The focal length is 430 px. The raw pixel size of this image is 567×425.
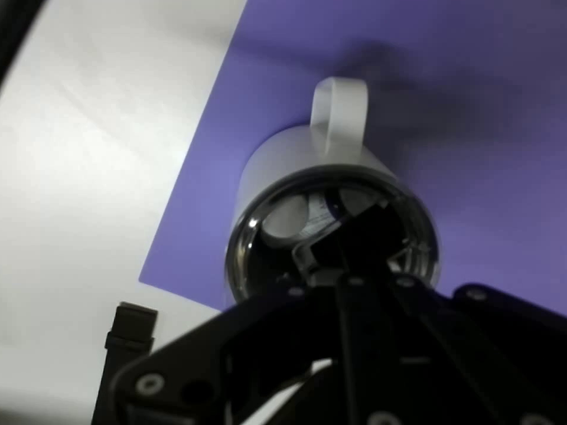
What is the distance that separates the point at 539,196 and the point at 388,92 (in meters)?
0.120

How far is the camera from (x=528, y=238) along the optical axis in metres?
0.286

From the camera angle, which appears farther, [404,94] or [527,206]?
[527,206]

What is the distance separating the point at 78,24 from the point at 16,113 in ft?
0.203

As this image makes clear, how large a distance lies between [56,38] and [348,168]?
174mm

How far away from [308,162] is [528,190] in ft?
0.575

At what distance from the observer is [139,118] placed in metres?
0.245

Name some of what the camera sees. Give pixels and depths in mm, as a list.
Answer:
- reflective lid [284, 218]: 176 mm
- cup [280, 156]: 199 mm

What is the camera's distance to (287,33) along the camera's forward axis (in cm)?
23.2

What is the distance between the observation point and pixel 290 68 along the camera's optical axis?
238 mm

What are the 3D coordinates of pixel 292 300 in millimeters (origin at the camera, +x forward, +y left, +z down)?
(115, -2, 24)

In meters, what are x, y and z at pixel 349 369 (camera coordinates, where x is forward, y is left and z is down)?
(0.083, -0.013, 0.030)

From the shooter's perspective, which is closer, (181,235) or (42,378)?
(181,235)

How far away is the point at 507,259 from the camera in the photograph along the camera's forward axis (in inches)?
11.45

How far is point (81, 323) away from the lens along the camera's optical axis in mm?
293

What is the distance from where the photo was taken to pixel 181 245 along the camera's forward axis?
0.901 ft

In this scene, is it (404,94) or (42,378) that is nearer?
(404,94)

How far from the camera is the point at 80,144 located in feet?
0.815
